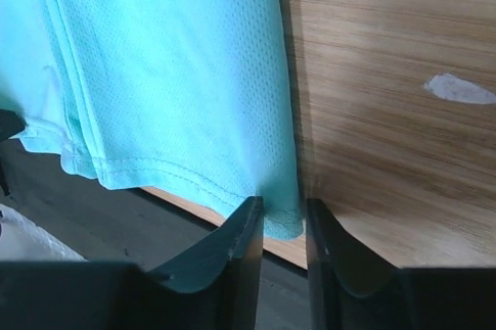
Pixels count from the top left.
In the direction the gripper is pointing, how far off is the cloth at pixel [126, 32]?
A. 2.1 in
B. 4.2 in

A

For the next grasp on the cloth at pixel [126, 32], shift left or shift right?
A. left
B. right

A

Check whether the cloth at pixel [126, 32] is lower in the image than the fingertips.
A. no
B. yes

A

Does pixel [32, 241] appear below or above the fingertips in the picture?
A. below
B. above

A

